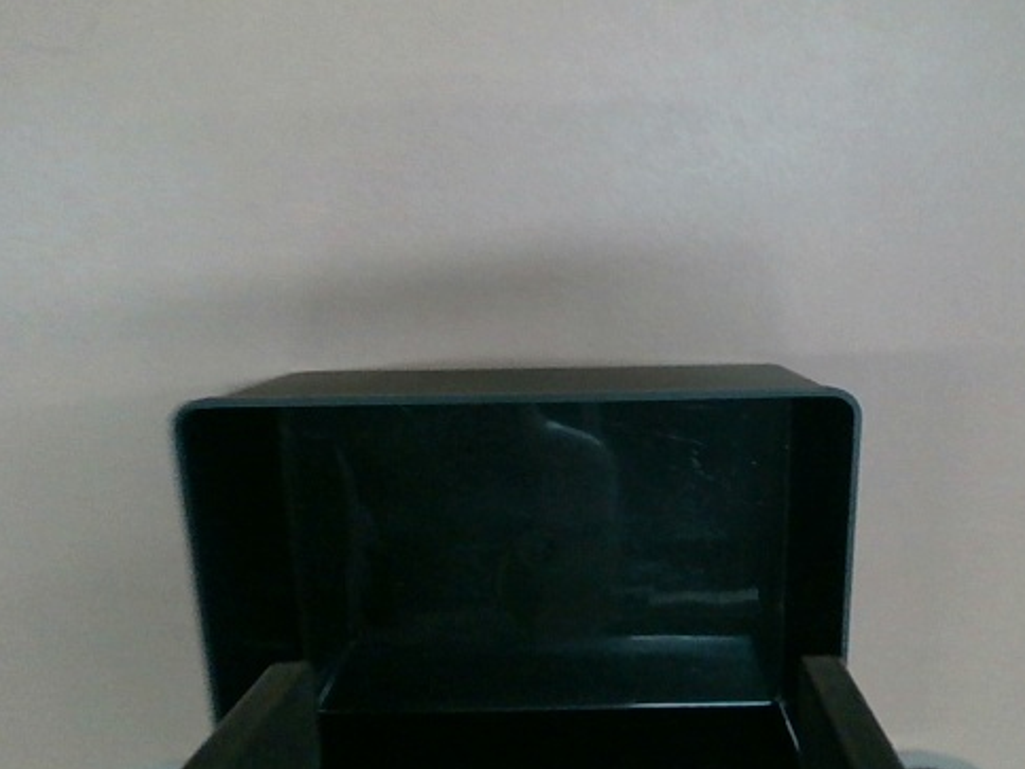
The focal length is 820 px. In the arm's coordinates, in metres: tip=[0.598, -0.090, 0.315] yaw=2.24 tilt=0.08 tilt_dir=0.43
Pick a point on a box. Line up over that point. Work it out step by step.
Box: at (558, 583)
Going straight down, the gripper lands at: (597, 381)
Offset right in the image ≈ -0.027 m
Offset up in the image ≈ -0.126 m
Image right, in the arm's axes = (cos(yaw), sin(yaw)) = (cos(2.24), sin(2.24)) = (-0.620, 0.784)
Image up, in the arm's axes = (-sin(yaw), cos(yaw)) = (-0.784, -0.620)
Move = offset right × image right + offset up × image up = -0.027 × (-0.620, 0.784) + (-0.126) × (-0.784, -0.620) = (0.116, 0.057) m
New position = tip + move = (0.598, -0.090) + (0.116, 0.057) = (0.714, -0.033) m
Length of the move = √(0.116² + 0.057²) = 0.129 m
Lined up already (within 0.02 m)? 0.129 ≥ 0.02, so no
